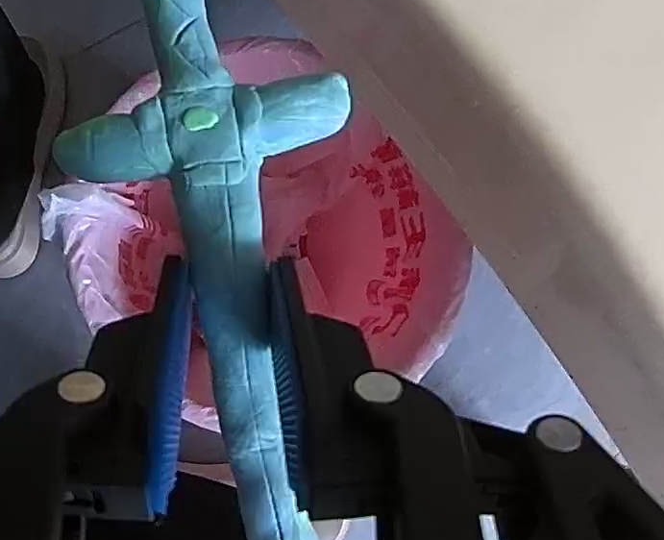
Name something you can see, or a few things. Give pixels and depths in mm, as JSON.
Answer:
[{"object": "blue clay cross", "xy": [220, 187], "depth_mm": 114}]

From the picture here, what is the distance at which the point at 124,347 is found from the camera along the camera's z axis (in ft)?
0.291

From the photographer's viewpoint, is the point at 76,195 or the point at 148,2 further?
the point at 76,195

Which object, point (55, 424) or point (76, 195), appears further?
point (76, 195)

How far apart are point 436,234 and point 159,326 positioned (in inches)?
13.24

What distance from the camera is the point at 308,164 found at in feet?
1.633

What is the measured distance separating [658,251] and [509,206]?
5.9 cm

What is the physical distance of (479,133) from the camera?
0.199 metres

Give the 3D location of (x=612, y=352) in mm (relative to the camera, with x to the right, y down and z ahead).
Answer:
(110, 37, 214)

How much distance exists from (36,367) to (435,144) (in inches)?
19.83

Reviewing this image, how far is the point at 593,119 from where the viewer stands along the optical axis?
0.190 meters

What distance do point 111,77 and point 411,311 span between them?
443mm

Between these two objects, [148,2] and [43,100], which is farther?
[43,100]

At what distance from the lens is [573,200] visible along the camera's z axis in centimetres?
18.7

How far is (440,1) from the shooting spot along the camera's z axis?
0.183 m

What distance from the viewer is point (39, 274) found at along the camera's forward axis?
0.569 meters

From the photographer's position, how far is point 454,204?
0.781 ft

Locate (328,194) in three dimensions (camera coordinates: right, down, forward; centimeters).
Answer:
(-0.3, -6.5, 50.7)
